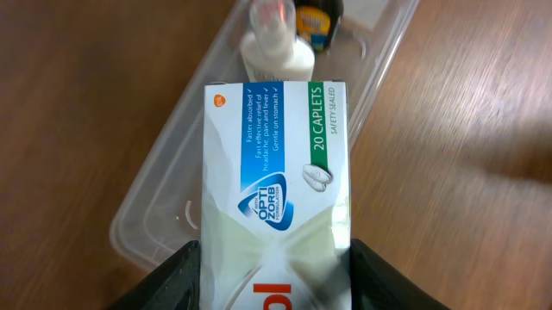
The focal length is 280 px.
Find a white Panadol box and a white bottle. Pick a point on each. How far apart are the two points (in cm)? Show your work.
White Panadol box: pixel (277, 214), depth ≈ 8.9 cm
White bottle: pixel (277, 52), depth ≈ 20.8 cm
Offset in the image plane ≈ 9.6 cm
Depth offset = 20.8 - 8.9 = 11.9 cm
Distance = √(offset in the image plane² + depth offset²) = √(9.6² + 11.9²) = 15.3 cm
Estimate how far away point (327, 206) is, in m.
0.090
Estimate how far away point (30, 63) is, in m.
0.334
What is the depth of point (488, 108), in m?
0.316
